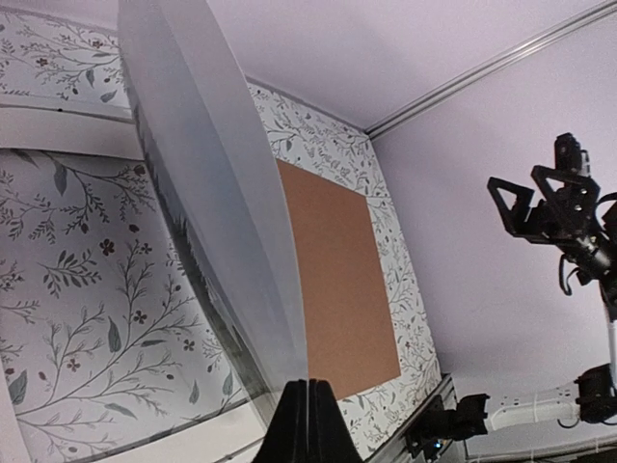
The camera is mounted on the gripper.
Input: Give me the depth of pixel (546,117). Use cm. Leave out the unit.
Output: 63.3
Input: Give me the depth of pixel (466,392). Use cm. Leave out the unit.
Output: 73.3
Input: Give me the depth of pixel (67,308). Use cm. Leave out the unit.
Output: 24.4
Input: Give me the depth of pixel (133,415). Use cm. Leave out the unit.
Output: 25.0
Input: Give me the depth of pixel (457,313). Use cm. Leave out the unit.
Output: 77.0
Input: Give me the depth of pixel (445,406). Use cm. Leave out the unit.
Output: 70.3
